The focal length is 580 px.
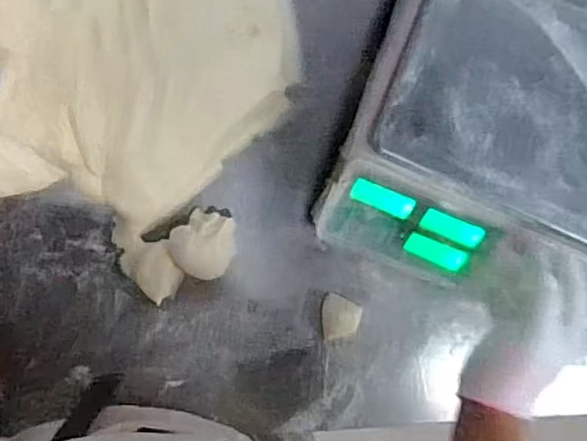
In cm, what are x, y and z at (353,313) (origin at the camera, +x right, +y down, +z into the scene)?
(6.7, 10.5, 66.4)

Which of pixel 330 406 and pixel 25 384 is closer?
pixel 25 384

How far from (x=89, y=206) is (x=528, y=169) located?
0.458 metres

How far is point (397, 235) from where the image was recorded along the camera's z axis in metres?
0.632

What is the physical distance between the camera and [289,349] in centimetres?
65.8

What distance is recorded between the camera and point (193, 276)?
63.1cm

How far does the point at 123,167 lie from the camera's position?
600 millimetres

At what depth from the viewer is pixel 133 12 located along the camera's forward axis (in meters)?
0.574

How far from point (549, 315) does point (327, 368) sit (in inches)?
10.14

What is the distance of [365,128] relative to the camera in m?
0.594

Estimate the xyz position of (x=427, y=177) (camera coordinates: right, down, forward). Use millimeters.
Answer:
(131, -43, 579)

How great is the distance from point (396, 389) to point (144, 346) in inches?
11.63

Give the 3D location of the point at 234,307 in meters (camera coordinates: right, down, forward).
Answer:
(-0.067, 0.097, 0.643)

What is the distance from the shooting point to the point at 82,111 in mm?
574

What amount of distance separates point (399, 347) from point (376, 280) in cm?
8.4

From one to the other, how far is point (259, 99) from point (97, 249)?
0.243 metres

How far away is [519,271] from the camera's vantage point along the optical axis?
0.561 m

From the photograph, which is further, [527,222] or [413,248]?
[413,248]

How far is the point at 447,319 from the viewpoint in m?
0.681

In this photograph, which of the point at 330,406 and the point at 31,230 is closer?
the point at 31,230

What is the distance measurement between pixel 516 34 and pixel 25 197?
21.27 inches
